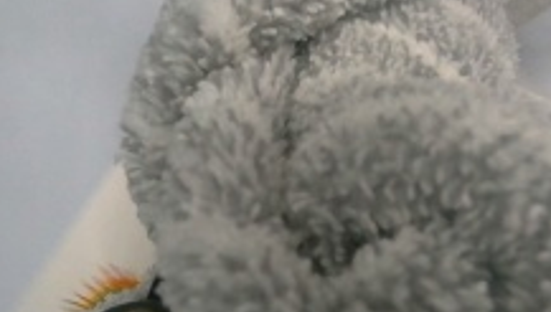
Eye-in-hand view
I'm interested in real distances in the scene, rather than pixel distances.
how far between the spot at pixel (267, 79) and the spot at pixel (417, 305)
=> Around 0.036 m
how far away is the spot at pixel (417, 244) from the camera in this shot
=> Around 0.060 m
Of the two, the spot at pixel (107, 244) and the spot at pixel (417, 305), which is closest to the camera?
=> The spot at pixel (417, 305)
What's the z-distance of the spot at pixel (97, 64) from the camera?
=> Around 0.155 m
